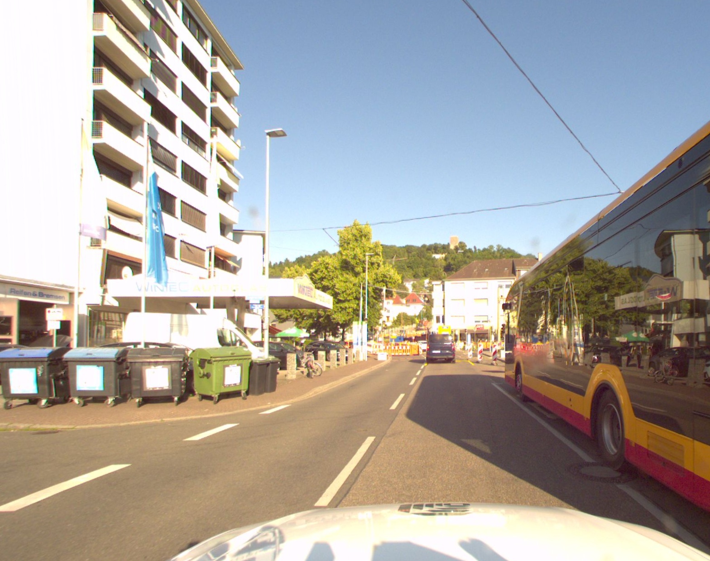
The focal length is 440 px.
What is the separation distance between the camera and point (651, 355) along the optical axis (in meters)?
3.52

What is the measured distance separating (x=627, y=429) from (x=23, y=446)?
876cm

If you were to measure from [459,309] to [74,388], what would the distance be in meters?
70.4

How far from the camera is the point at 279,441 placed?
21.8ft

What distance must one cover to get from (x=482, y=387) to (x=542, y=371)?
5.65 meters

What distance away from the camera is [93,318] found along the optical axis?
27.6 m

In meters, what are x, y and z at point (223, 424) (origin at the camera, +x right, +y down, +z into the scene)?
(-2.41, 2.73, 8.59)

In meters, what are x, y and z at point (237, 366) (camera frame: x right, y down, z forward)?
(-3.07, 2.36, 12.48)

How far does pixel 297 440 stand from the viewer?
6.74 metres

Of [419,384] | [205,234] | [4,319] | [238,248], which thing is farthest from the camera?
[238,248]

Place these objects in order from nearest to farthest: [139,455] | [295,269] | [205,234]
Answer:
[139,455] < [205,234] < [295,269]

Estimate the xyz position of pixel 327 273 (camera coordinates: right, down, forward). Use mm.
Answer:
(-2373, -546, 45259)

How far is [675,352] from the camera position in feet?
10.5

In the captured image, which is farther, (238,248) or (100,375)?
(238,248)

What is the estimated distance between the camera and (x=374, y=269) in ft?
156

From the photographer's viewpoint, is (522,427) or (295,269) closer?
(522,427)

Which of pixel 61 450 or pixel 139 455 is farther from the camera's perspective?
pixel 61 450

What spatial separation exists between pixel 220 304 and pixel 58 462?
2456 cm

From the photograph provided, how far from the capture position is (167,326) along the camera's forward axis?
1658 centimetres

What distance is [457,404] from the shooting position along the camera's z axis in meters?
9.87

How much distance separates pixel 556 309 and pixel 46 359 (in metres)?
13.5

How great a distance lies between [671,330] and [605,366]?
96.3 inches

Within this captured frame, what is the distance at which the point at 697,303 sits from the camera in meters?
3.03
